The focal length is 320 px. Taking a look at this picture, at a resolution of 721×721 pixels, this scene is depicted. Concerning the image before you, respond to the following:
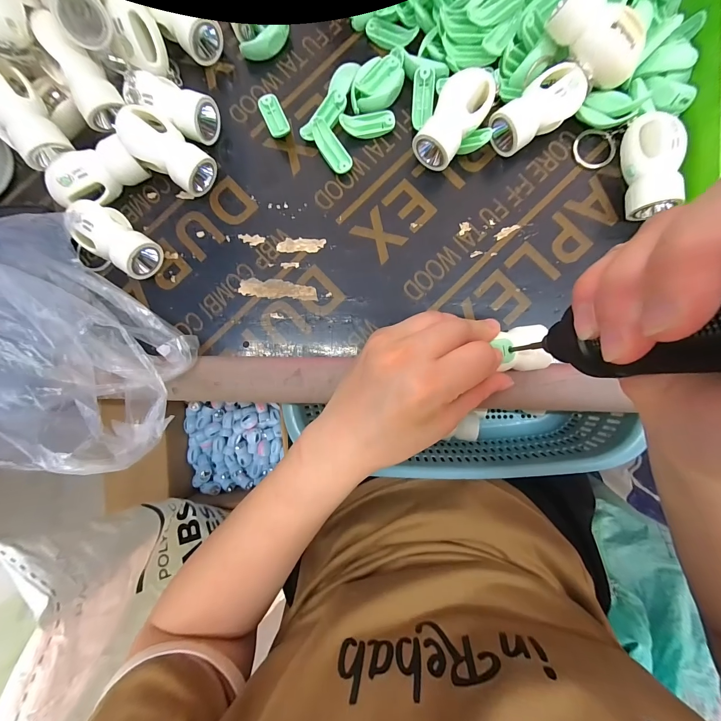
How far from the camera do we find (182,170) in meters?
0.225

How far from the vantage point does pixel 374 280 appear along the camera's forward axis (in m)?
0.241

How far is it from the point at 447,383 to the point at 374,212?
0.509ft

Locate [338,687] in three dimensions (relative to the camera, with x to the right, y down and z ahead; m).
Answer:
(-0.012, 0.178, 0.173)

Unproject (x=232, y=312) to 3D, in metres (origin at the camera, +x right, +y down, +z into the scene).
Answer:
(-0.098, -0.036, 0.243)

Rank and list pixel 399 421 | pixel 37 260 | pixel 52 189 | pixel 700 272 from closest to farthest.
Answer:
1. pixel 700 272
2. pixel 399 421
3. pixel 37 260
4. pixel 52 189

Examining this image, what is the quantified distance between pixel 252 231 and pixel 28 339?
0.149 meters

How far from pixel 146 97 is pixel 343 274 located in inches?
7.15

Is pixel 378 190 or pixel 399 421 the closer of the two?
pixel 399 421

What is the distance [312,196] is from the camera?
0.807ft

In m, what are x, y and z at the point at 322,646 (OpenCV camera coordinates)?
(-0.023, 0.176, 0.196)

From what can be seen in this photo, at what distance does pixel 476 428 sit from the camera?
321 mm

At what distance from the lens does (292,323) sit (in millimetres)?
240

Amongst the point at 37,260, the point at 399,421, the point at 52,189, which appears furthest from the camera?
the point at 52,189

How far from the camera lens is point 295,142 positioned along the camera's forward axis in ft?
0.814

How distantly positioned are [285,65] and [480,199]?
18.7 centimetres

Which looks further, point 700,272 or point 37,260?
point 37,260

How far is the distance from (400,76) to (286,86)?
90 mm

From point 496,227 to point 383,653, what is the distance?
11.54 inches

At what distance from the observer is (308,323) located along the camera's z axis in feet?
0.790

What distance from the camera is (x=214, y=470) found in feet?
2.753

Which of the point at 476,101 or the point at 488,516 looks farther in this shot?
the point at 488,516

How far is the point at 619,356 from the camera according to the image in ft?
0.323
